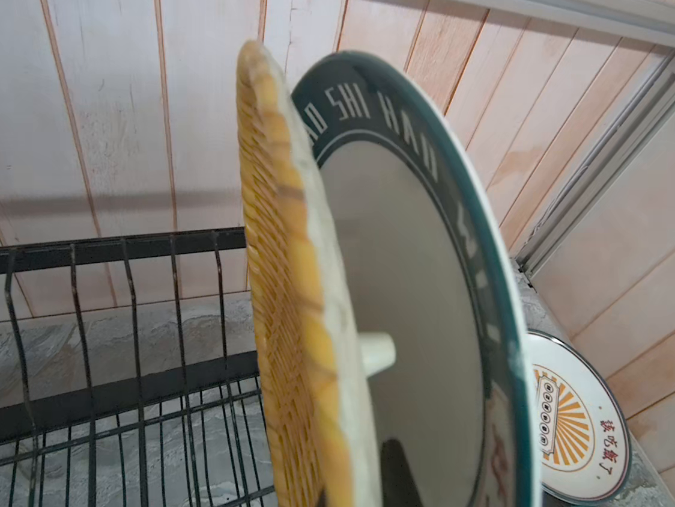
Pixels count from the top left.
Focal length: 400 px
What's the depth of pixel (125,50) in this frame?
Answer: 0.310 m
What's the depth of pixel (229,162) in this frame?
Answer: 0.404 m
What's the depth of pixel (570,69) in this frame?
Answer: 0.438 m
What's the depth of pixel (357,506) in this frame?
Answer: 0.062 m
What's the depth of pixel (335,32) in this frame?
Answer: 0.342 m
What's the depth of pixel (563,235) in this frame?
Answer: 0.632 m
